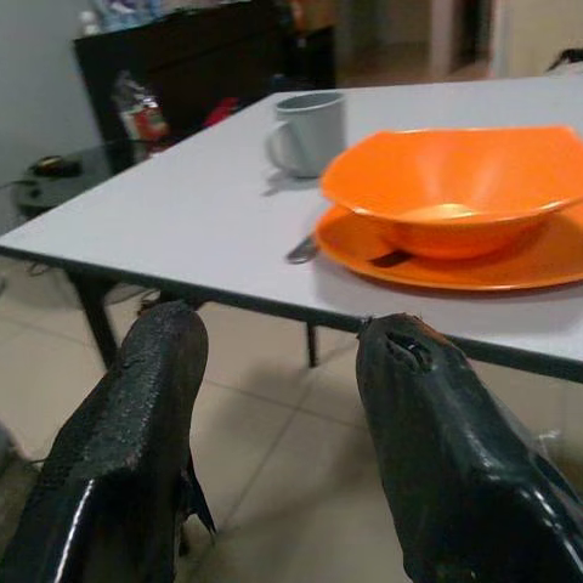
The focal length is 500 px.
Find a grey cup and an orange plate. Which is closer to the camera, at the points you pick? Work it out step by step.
Grey cup: pixel (306, 139), depth ~ 55.8 cm
Orange plate: pixel (579, 245), depth ~ 34.7 cm
Comparison: 34.7 < 55.8
Answer: orange plate
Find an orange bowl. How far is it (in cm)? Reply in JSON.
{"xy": [447, 193], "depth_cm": 42.1}
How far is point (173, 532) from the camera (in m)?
0.072
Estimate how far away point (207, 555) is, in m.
0.887
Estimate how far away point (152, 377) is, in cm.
7.1
